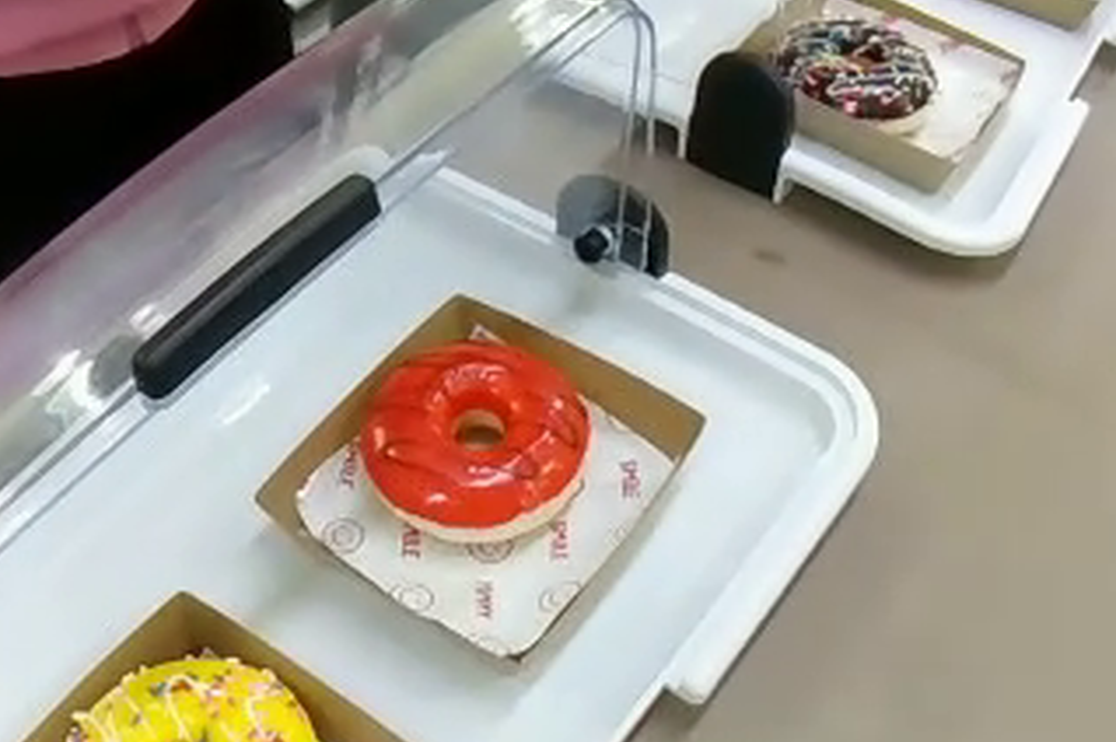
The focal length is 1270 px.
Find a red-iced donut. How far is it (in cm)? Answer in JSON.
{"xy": [477, 428], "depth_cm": 53.4}
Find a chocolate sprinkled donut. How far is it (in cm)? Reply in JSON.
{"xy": [851, 68], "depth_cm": 63.2}
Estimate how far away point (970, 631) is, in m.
0.486
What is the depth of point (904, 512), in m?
0.520
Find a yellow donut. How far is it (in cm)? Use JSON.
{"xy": [229, 715], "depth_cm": 44.3}
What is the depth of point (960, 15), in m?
0.725
